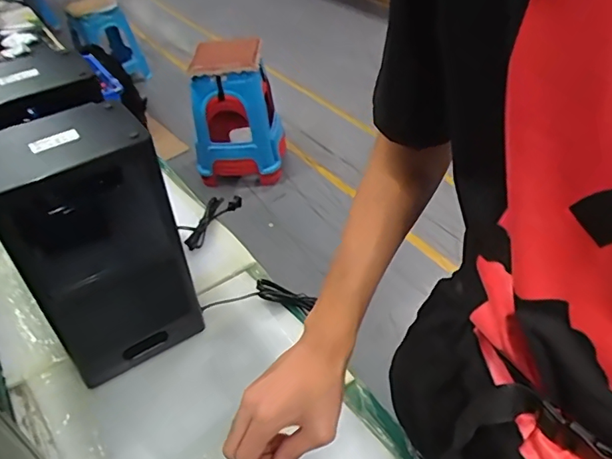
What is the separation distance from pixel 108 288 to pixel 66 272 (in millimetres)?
57

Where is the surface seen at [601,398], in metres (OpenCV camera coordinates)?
(0.165, 0.094, 0.291)

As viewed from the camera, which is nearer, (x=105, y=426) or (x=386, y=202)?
(x=386, y=202)

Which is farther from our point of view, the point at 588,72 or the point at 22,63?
the point at 22,63

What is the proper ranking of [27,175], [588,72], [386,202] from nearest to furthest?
[588,72] → [386,202] → [27,175]

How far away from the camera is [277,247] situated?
7.356ft

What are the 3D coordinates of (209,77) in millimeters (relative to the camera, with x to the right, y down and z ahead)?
(-384, -606, 2062)

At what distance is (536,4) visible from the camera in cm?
23.8

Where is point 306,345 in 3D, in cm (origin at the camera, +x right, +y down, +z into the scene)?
(0.0, 10.2, 45.6)

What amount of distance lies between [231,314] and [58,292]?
277mm

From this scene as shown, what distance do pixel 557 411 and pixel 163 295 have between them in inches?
21.46

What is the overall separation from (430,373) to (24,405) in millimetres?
611

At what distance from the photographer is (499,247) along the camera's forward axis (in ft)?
1.093

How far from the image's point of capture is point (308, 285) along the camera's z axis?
222.4 cm

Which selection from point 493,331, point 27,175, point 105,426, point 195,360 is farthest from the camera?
point 195,360

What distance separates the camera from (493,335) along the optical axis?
346 mm

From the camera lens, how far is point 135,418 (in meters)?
0.717

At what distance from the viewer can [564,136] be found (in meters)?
0.248

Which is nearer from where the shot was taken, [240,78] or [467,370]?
[467,370]

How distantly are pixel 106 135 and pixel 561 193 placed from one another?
0.493 meters

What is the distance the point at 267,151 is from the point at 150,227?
1.630 meters

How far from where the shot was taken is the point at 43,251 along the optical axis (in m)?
0.605

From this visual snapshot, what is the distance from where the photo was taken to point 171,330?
787mm
